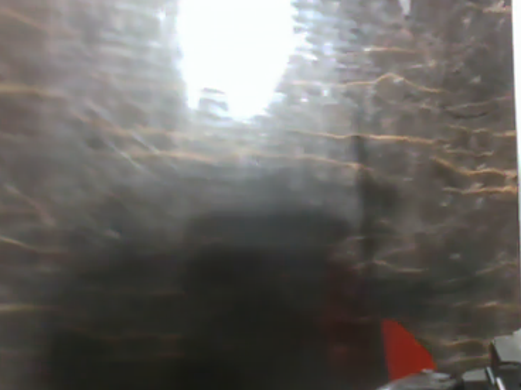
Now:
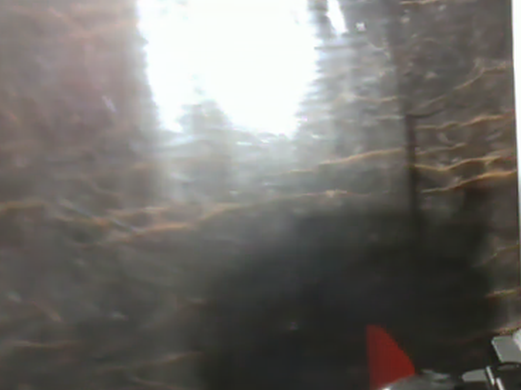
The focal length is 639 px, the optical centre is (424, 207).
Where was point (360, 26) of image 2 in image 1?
[423, 13]
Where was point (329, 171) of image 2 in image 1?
[360, 144]
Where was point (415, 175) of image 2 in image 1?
[440, 171]
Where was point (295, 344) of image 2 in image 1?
[281, 308]
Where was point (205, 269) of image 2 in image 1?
[214, 209]
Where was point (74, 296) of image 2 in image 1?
[72, 202]
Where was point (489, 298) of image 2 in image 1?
[485, 309]
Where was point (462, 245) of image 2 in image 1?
[466, 251]
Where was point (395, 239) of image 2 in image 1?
[405, 228]
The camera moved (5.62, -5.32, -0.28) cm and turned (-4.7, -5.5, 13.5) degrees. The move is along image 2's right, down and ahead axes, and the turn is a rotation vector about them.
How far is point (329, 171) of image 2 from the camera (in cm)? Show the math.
Same point in image 1: (360, 144)
Lens distortion: small
Corrected for the turn = (360, 144) rotated by (4.7, 5.5, -13.5) degrees = (402, 101)
Shift in x = 402 − 329 = 73 px
Pixels from centre = 402 − 424 = -22 px
Depth = (focal length × move right − pixels from centre × move ahead) / shift = (639 × 5.62 − (-22) × (-0.28)) / 73 = (3591.18 − 6.16) / 73 = 3585.02 / 73 = 49.1 cm
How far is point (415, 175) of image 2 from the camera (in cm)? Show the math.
Same point in image 1: (440, 171)
Lens distortion: small
Corrected for the turn = (440, 171) rotated by (4.7, 5.5, -13.5) degrees = (486, 108)
Shift in x = 486 − 415 = 71 px
Pixels from centre = 486 − 424 = 62 px
Depth = (focal length × move right − pixels from centre × move ahead) / shift = (639 × 5.62 − 62 × (-0.28)) / 71 = (3591.18 − (-17.36)) / 71 = 3608.54 / 71 = 50.8 cm
